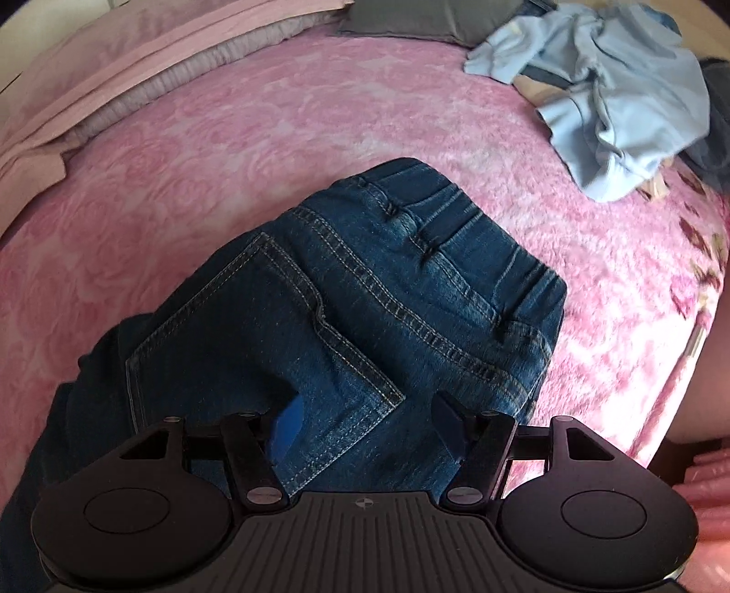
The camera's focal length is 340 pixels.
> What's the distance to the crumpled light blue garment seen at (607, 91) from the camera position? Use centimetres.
27.5 cm.
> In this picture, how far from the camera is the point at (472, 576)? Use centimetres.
3.8 cm.
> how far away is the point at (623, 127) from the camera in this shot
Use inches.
10.3 in.
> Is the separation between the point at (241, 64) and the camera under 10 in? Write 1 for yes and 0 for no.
0
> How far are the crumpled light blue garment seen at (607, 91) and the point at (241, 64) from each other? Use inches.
24.4 in.
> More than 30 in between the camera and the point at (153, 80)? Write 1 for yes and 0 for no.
0
